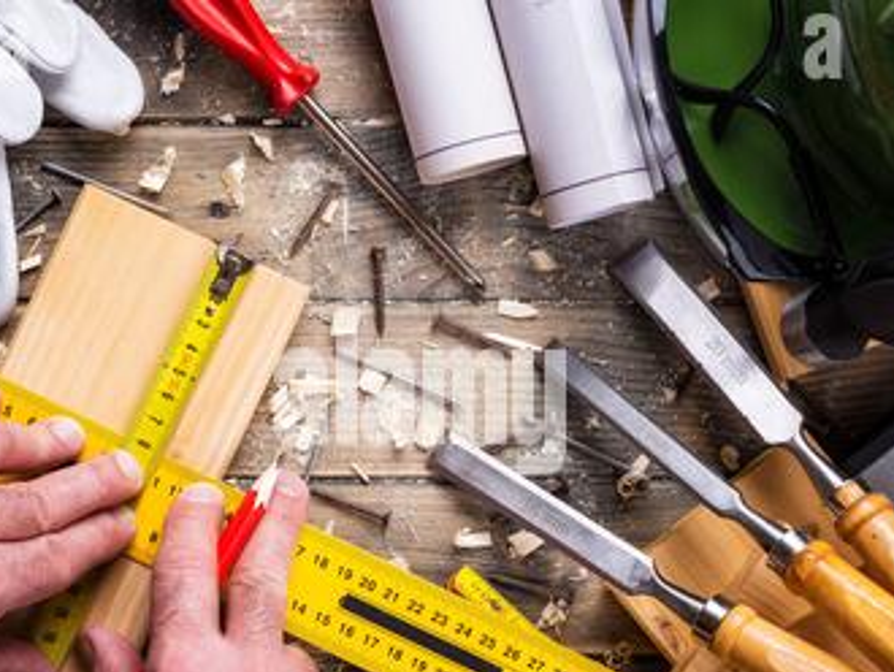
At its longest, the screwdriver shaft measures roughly 0.10 m.
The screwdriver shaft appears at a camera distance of 0.81 m.
